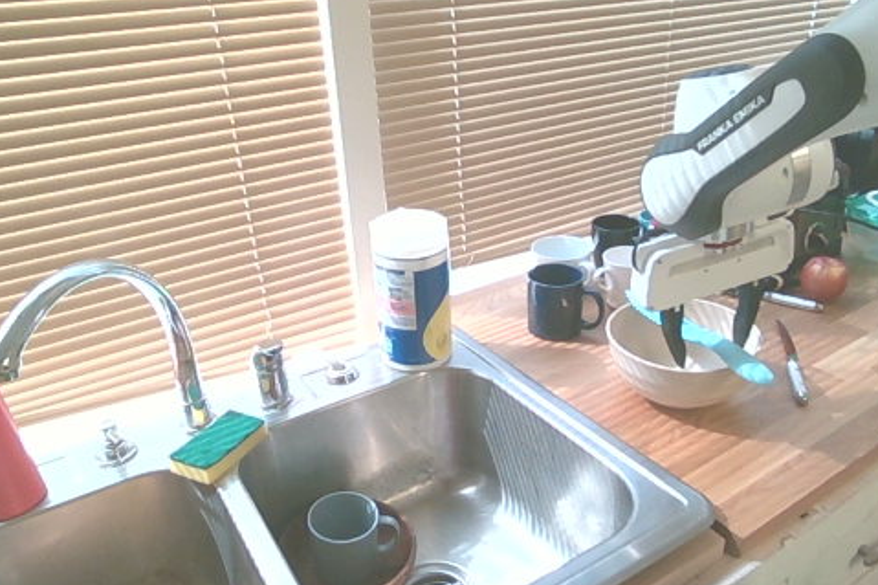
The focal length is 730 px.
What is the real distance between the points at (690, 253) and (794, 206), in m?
0.140
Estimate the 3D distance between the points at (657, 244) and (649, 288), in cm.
4.9
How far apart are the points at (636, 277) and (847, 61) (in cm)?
36.1
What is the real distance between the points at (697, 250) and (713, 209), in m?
0.176
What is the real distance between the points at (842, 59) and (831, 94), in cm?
2.3
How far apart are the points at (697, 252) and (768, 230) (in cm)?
8.5
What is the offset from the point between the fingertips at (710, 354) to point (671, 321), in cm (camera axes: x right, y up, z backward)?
-6.5, 4.5, 5.4
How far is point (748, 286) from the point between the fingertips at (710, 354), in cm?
9.8
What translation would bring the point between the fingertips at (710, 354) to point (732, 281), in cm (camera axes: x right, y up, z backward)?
0.3, 9.1, 5.9
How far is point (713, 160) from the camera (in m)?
0.598
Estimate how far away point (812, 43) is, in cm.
50.3
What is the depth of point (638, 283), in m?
0.806
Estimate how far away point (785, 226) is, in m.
0.813
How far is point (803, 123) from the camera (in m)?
0.514
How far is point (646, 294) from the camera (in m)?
0.801
